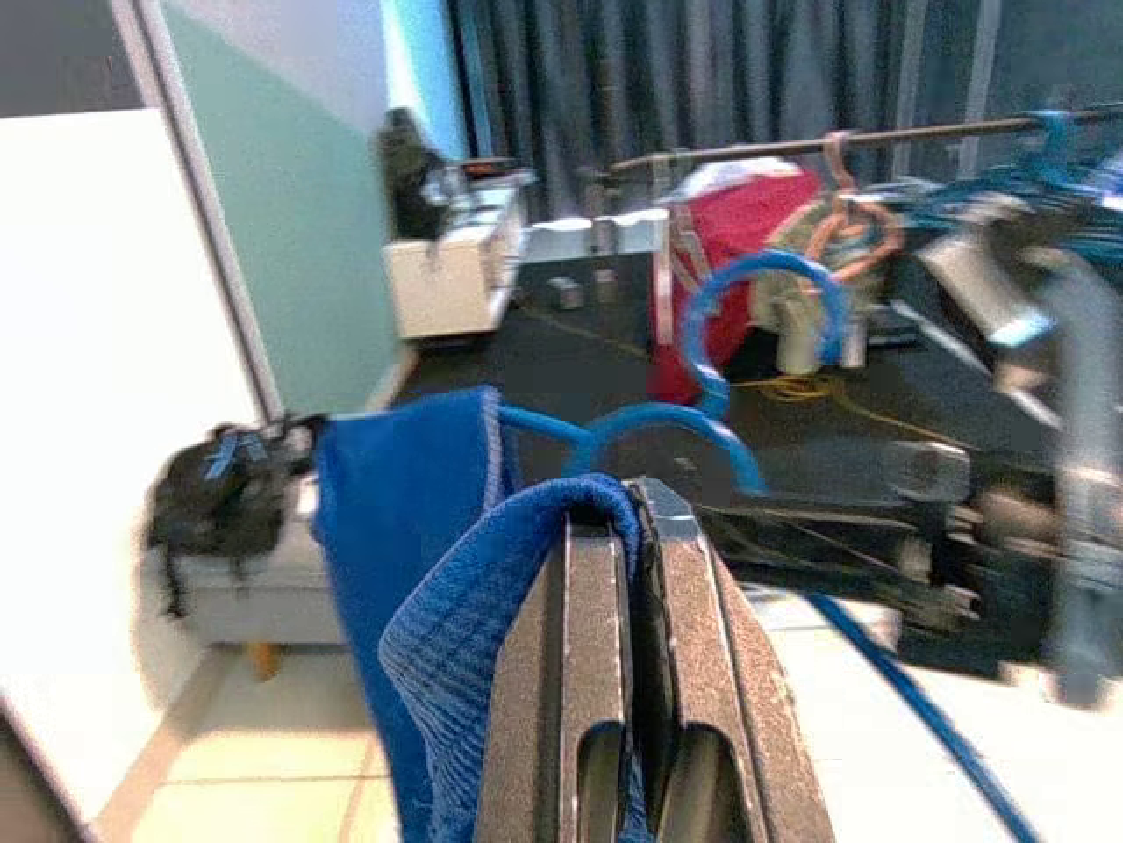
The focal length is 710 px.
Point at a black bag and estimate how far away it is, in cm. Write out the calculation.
Location: (220, 492)
Edge pixels: (163, 478), (279, 531)
Apparent size = √((279 - 163)² + (531 - 478)²) = 128 px
Physical size ≈ 20.6 cm
Distance = focal length × physical size / apparent size = 710 × 20.6 / 128 = 114.3 cm
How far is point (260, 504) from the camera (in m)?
1.072
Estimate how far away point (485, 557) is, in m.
0.106
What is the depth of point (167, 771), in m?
1.123
